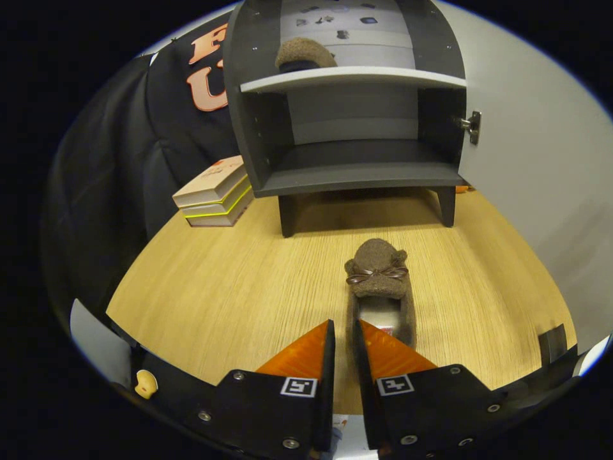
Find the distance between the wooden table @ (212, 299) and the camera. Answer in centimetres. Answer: 30.1 cm
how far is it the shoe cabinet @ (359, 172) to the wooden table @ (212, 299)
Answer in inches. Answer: 12.9 in
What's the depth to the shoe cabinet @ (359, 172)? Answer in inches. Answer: 11.9 in
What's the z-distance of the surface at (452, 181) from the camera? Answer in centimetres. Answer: 24.8 cm
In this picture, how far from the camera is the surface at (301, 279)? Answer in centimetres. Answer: 30.2 cm
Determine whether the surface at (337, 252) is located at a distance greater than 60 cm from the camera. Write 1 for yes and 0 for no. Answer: 0
